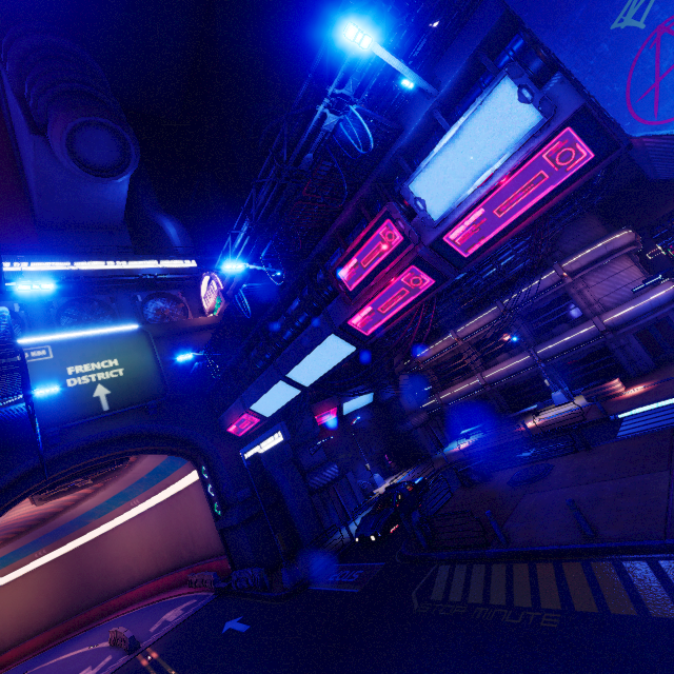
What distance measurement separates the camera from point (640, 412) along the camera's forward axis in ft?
55.6

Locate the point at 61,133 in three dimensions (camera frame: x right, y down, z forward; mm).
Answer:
(-19868, -14701, 24312)

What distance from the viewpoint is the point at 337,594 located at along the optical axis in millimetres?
14148

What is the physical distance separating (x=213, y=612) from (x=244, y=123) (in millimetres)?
55859

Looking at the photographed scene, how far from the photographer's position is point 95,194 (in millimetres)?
33438

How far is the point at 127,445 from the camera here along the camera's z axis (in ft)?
75.0

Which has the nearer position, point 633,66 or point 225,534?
point 633,66

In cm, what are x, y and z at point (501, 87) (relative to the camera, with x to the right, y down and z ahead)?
(381, -576, 779)

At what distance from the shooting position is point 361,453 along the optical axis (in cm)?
3050

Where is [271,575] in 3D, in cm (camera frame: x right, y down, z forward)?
(-399, 1444, 2041)

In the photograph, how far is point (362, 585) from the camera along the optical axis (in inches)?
545

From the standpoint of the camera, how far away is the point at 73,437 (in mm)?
19438

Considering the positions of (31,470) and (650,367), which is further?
(650,367)

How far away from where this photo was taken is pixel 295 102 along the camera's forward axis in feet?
64.3

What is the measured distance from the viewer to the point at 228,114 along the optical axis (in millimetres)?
50938

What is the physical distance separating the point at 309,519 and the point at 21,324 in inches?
916

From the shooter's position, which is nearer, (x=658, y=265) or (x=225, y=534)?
(x=225, y=534)

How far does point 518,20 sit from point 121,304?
2999 centimetres

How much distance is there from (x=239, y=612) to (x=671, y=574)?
61.1ft

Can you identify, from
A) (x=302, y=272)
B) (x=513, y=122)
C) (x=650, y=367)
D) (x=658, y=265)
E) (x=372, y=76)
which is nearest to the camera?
(x=513, y=122)

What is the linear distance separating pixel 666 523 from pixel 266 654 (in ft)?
44.0

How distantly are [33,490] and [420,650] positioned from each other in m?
24.2

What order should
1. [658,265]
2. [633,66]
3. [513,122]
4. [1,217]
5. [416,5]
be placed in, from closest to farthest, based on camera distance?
[633,66] → [513,122] → [416,5] → [658,265] → [1,217]
